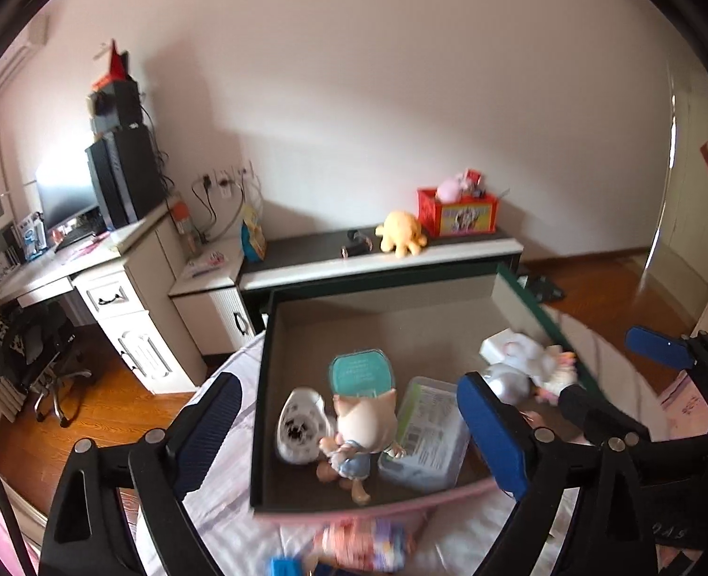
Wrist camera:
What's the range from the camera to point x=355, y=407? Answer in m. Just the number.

0.178

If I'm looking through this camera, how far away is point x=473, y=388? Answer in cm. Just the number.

9.5

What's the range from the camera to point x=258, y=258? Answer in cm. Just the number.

114.8

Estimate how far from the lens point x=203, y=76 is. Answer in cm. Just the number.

84.5

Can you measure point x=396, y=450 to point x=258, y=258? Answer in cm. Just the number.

108.6

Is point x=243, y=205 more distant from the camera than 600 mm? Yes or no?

yes

